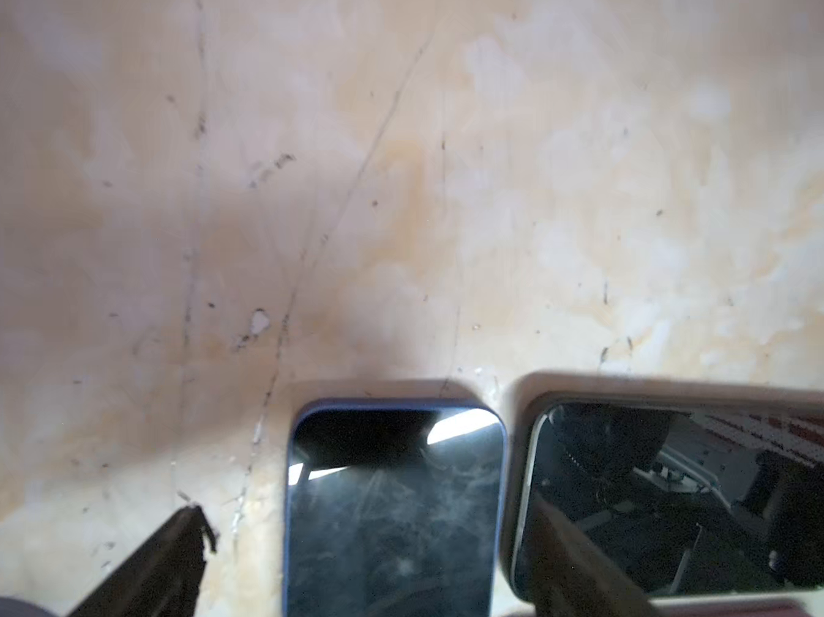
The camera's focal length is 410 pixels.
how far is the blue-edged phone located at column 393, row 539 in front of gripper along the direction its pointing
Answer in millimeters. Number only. 27
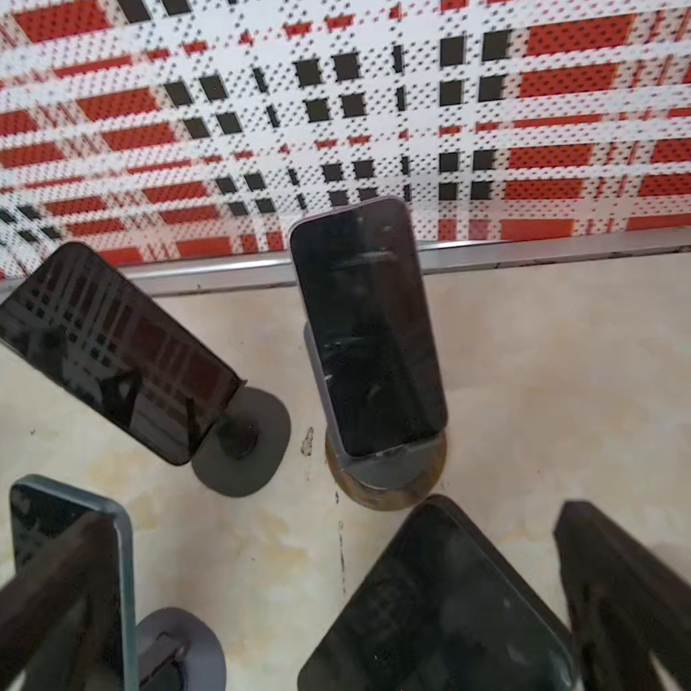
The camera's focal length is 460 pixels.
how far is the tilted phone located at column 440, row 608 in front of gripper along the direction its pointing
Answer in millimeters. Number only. 43
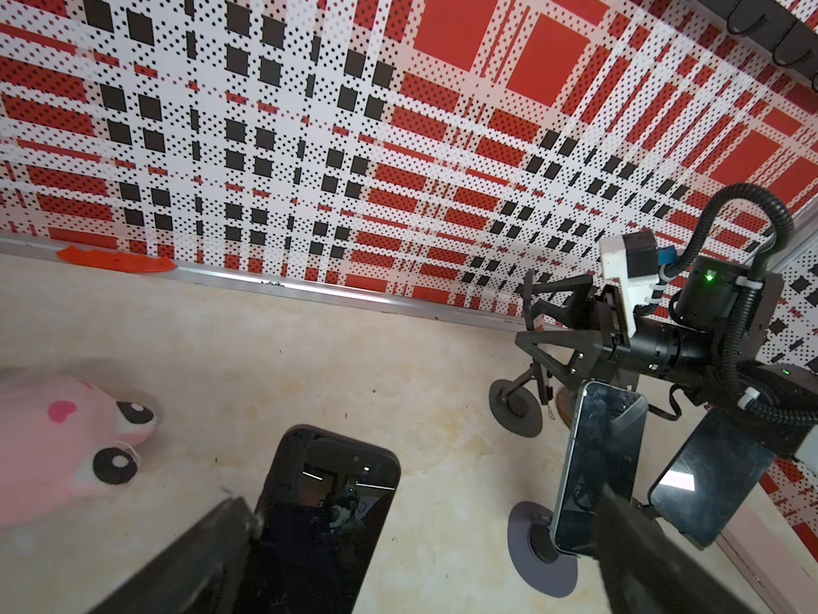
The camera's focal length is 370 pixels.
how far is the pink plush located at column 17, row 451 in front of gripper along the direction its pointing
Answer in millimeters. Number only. 106
